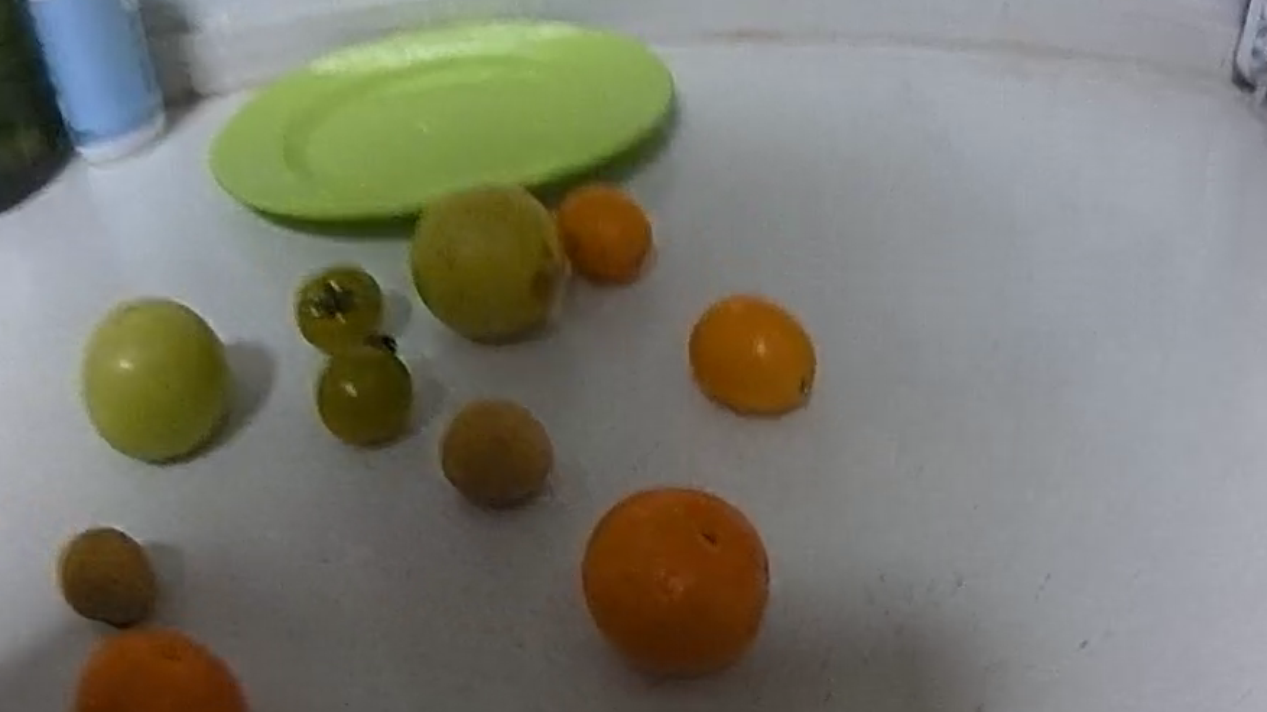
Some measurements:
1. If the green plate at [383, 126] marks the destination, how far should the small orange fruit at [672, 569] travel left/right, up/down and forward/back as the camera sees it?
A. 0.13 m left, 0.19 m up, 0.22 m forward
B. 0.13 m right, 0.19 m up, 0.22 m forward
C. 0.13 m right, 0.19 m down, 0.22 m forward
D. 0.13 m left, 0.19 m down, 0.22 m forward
A. 0.13 m left, 0.19 m up, 0.22 m forward
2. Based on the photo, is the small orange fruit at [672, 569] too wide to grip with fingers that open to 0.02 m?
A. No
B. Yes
B. Yes
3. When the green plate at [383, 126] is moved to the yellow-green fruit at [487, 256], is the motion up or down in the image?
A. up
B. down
B. down
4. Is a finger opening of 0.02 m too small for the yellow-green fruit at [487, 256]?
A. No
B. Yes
B. Yes
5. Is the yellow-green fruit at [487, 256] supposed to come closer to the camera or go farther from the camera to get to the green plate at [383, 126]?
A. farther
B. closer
A. farther
